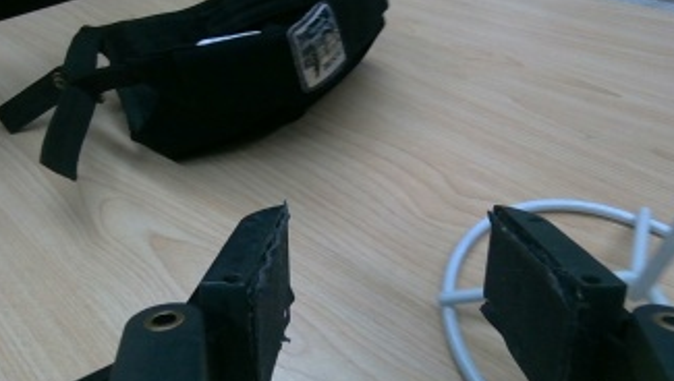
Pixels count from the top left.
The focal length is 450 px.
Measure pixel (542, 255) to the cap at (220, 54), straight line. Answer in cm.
18.6 centimeters
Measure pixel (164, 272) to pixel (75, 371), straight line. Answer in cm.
5.2 centimeters
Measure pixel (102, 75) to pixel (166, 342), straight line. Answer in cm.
20.8 centimeters
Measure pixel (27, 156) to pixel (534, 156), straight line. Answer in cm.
29.8 centimeters
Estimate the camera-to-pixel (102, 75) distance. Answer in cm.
23.1 centimeters
